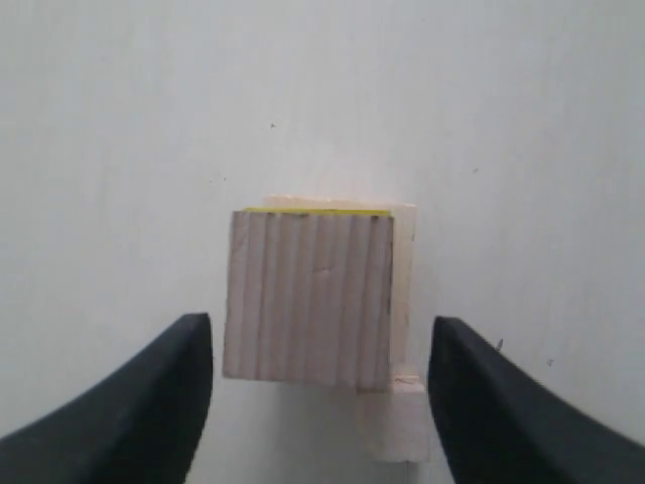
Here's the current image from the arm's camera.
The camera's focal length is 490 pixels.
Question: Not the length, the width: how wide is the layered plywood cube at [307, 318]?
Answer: 4.8 cm

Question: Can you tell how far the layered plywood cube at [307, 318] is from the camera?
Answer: 14.4 cm

